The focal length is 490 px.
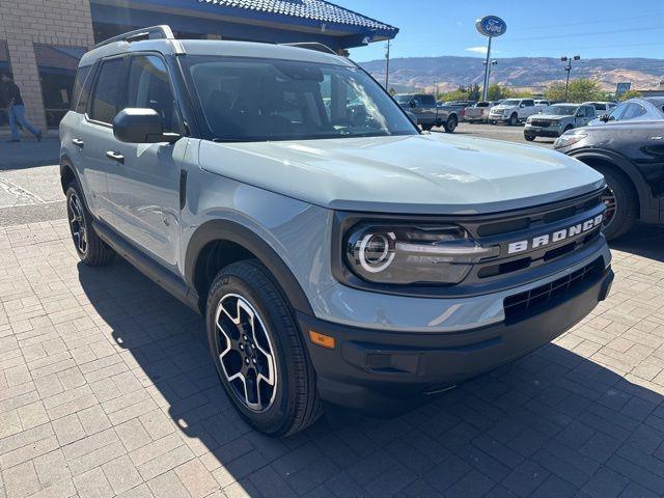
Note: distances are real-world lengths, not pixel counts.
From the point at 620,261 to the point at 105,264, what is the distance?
5.37 meters

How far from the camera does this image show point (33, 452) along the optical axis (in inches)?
93.9

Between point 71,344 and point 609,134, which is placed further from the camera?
point 609,134

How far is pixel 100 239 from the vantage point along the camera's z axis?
180 inches

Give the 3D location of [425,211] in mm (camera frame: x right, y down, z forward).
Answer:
(345, -139, 1795)

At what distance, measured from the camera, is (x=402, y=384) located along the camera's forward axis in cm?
186

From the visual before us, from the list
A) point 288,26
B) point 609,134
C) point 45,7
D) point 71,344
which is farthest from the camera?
point 288,26

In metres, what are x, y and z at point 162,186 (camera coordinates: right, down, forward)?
(-1.00, -0.37, 2.89)

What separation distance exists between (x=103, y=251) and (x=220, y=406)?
2.59 m

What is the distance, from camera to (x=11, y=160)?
11250mm

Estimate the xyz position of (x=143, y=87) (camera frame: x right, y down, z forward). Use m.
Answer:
(-1.27, -1.09, 3.30)

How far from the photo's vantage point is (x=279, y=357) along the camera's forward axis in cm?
212

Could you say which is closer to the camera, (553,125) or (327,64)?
(327,64)

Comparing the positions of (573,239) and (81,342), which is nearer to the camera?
(573,239)

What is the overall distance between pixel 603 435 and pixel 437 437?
0.88 m

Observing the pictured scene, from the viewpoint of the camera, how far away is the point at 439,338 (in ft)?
5.92

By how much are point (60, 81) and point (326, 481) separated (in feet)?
55.8

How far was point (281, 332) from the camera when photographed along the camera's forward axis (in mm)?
2080

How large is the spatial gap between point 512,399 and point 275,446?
140 cm

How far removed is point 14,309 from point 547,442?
397 cm

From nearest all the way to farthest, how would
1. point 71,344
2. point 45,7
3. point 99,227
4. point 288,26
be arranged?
point 71,344 < point 99,227 < point 45,7 < point 288,26

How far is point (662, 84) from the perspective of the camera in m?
50.4

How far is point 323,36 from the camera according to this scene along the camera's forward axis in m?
20.6
